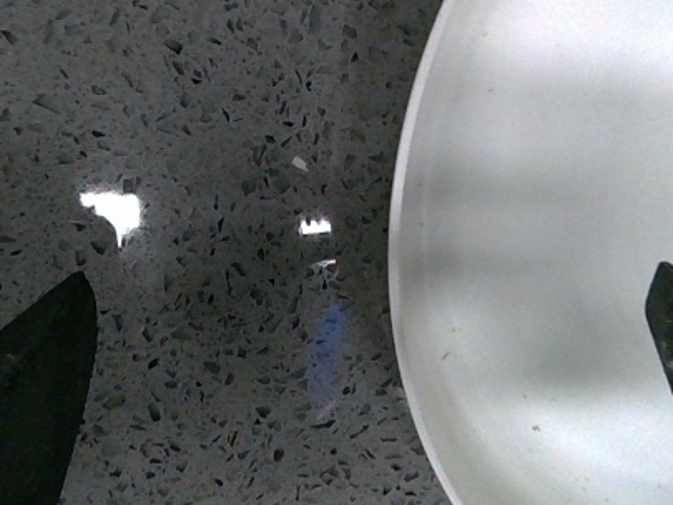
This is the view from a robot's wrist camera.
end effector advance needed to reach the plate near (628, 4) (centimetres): 3.9
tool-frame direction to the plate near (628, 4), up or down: up
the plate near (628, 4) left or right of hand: right
